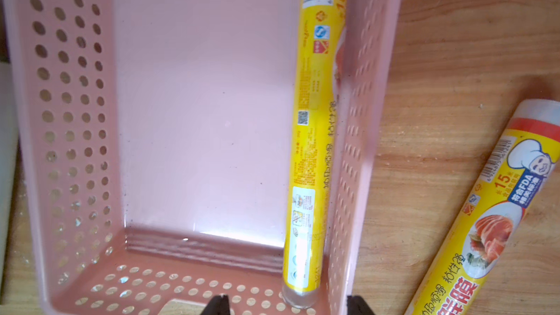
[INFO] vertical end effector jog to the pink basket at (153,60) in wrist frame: up 8.0 cm
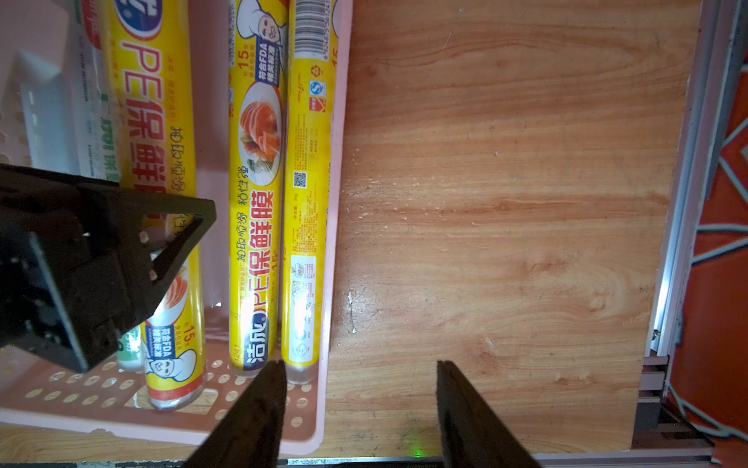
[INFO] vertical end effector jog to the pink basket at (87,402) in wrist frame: down 11.7 cm
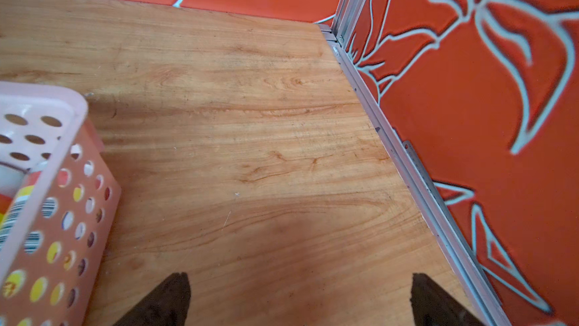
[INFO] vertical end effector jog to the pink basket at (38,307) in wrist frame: down 1.1 cm
